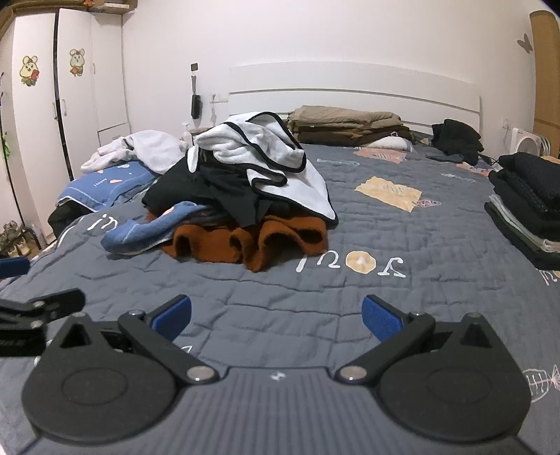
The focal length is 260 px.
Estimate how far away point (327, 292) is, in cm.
39.3
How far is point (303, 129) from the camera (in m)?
1.29
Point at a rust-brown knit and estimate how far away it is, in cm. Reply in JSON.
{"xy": [255, 245], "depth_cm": 45.7}
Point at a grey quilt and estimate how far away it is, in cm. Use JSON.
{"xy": [294, 313], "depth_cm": 35.7}
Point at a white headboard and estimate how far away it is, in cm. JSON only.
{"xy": [424, 98], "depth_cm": 127.8}
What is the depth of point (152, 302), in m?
0.37
